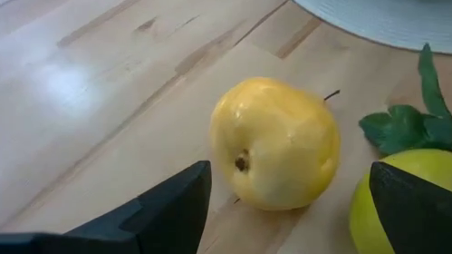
Give me the width of the pear, please. Tell me briefly.
Close to 74mm.
How far is the pear from me, looking through this camera? Tell me briefly.
About 153mm.
